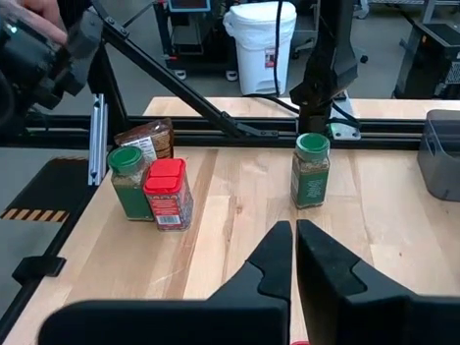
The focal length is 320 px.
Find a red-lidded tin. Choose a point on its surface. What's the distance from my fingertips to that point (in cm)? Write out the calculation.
Where the fingertips would meet: pixel (290, 232), depth ≈ 10.9 cm
Red-lidded tin: pixel (165, 187), depth ≈ 40.0 cm
Forward = object depth − fingertip depth = 40.0 − 10.9 = 29.1 cm
Right of the fingertips ≈ -12.9 cm
Down from the fingertips ≈ -0.8 cm
Total distance = √(forward² + right² + down²) = √(29.1² + (-12.9)² + (-0.8)²) = 31.8 cm
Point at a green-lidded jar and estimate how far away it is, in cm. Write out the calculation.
Position in the image: (311, 160)
Edge pixels: (293, 169), (328, 172)
Apparent span = √((328 − 293)² + (172 − 169)²) = 35 px
Physical span ≈ 4.8 cm
Distance = focal length × physical span / apparent span = 320 × 4.8 / 35 = 43.9 cm
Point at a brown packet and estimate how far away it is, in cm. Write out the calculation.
Position in the image: (150, 137)
Edge pixels: (116, 143), (173, 137)
Apparent span = √((173 − 116)² + (143 − 137)²) = 57 px
Physical span ≈ 7.6 cm
Distance = focal length × physical span / apparent span = 320 × 7.6 / 57 = 42.7 cm
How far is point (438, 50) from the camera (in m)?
1.844
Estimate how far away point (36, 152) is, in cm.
201.5
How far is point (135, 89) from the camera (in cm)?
249.9
